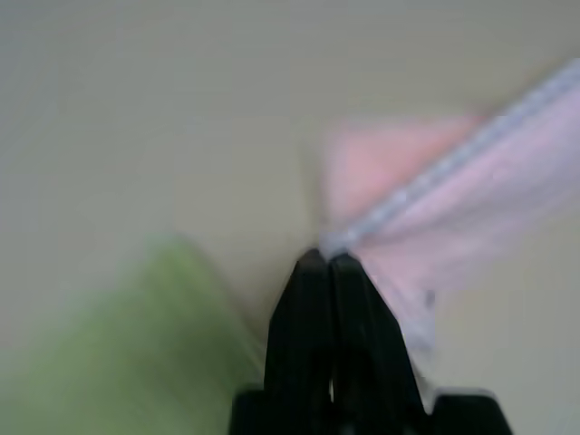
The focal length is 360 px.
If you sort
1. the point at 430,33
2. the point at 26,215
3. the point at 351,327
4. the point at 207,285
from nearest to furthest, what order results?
the point at 351,327, the point at 207,285, the point at 26,215, the point at 430,33

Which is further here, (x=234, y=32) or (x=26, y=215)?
(x=234, y=32)

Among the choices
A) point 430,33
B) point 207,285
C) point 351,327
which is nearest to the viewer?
point 351,327

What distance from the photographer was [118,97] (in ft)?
1.043

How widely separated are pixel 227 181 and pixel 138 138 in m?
0.090

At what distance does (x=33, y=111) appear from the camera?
311mm

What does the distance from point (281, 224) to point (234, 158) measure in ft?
0.235

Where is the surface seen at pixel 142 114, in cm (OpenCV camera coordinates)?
(-12.7, -9.1, 30.7)

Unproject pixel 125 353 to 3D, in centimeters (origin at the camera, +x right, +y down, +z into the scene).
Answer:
(-7.8, 6.3, 16.8)

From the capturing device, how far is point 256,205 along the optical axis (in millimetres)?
258

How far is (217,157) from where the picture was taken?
282 millimetres

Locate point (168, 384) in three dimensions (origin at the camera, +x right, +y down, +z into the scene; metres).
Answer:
(-0.056, 0.075, 0.162)

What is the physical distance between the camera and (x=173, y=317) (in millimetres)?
175

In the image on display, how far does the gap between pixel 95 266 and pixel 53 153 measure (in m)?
0.154

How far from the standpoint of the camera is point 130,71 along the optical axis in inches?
13.17

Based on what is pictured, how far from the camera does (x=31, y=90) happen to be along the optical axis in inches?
12.74

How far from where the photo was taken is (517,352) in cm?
20.0

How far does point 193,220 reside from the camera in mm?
254

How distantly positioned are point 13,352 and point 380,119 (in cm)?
28.4

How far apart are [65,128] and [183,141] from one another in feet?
0.344

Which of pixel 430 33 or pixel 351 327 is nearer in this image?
pixel 351 327

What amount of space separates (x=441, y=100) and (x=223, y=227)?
0.217 meters

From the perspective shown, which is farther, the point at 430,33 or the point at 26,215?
the point at 430,33
